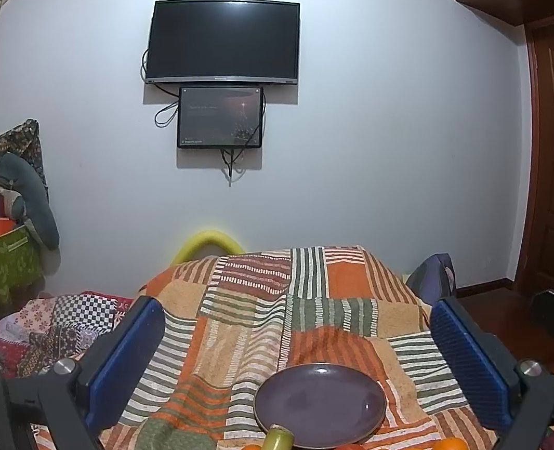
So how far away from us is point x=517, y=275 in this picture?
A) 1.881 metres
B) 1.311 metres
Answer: A)
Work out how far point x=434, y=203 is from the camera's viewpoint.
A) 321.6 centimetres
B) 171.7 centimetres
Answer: B)
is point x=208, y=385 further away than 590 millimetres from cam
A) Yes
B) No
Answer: B)
